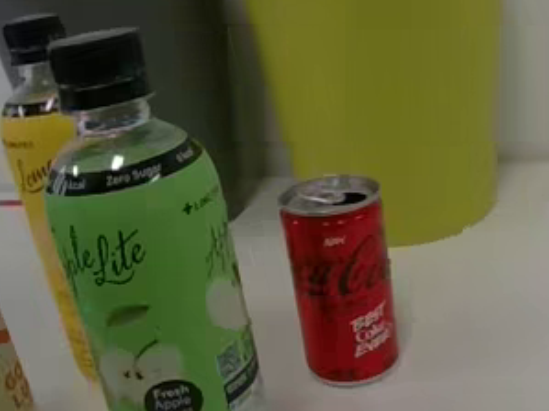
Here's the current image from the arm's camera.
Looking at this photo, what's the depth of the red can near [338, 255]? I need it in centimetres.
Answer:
35.2cm
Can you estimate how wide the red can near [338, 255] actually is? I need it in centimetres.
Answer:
4.9cm
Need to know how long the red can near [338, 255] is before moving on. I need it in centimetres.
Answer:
11.0cm
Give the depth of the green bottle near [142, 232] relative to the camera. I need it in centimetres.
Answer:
23.6cm
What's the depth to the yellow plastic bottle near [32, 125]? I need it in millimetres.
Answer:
360mm
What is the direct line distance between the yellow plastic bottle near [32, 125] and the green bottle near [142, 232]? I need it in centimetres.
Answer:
16.1cm
